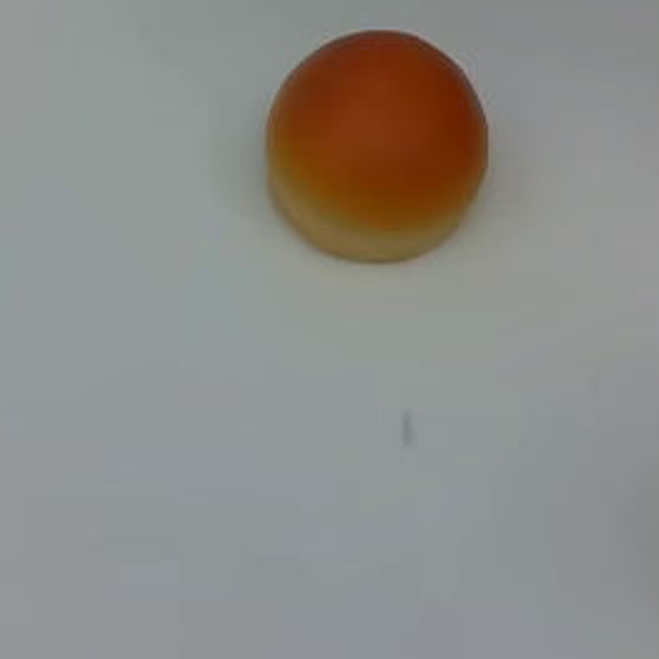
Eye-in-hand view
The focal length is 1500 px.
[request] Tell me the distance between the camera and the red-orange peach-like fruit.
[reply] 423 millimeters.
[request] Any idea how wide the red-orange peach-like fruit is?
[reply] 64 millimeters.
